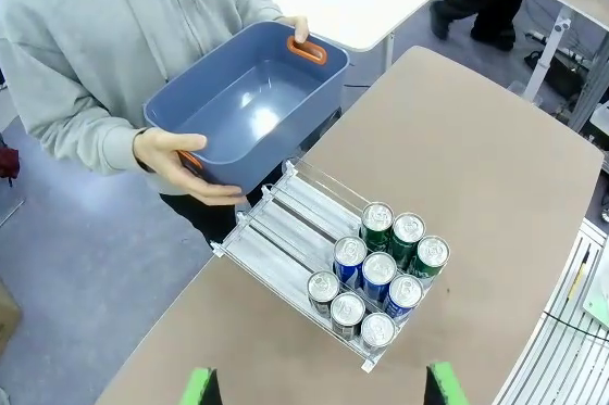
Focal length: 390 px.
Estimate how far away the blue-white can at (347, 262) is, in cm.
59.9
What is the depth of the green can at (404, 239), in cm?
60.7
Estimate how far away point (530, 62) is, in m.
2.11
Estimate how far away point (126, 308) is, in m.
1.64
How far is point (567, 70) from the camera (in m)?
2.07
